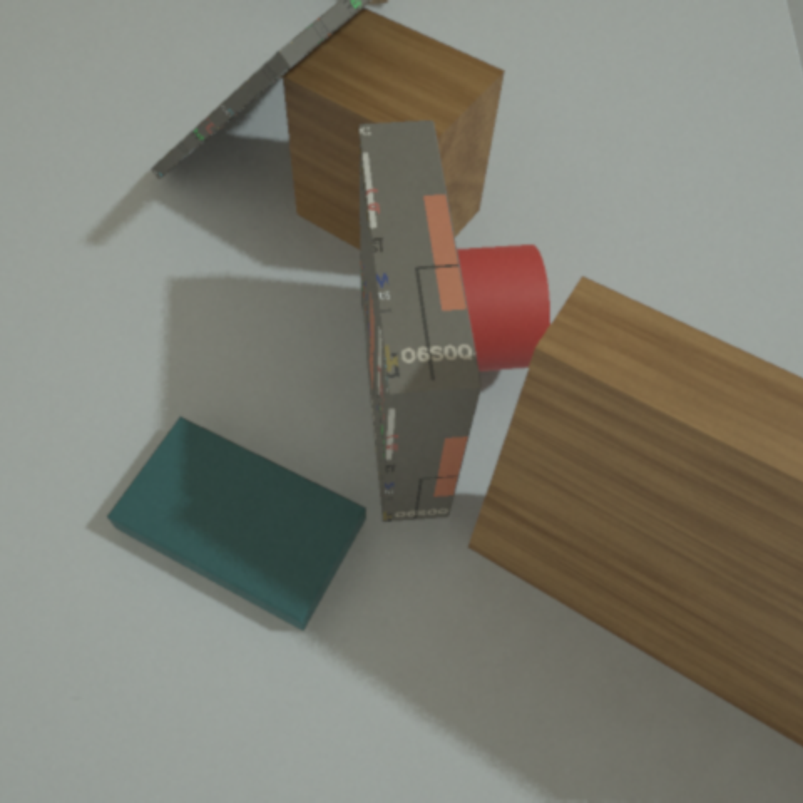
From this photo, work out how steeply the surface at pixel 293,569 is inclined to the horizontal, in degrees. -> 0 deg
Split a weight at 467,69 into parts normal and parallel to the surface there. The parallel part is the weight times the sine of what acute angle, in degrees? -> 0 deg
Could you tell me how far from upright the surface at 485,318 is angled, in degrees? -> 46 deg
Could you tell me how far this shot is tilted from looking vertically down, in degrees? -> 30 deg
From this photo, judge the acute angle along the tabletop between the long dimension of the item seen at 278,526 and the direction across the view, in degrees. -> 26 deg
